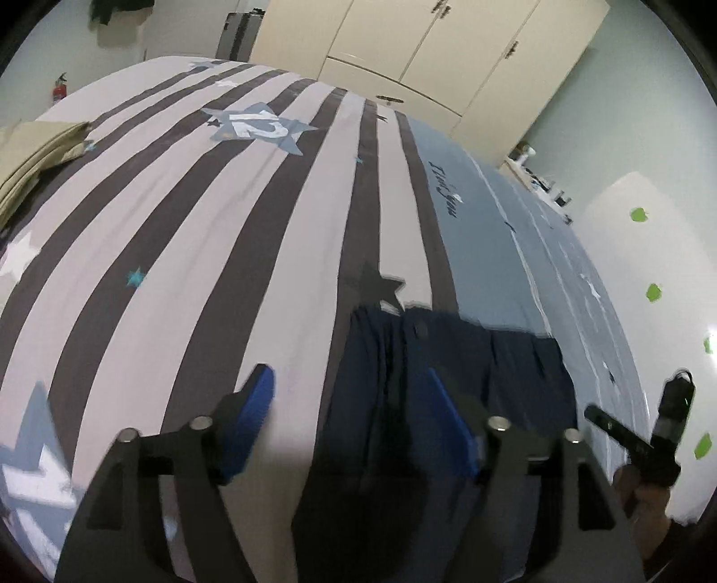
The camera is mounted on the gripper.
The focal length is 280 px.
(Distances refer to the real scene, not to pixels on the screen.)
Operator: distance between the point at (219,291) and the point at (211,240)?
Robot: 5.6cm
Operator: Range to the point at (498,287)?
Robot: 36.8cm
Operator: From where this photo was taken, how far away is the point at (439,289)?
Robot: 30.6cm
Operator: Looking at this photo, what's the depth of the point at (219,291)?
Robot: 20.3cm
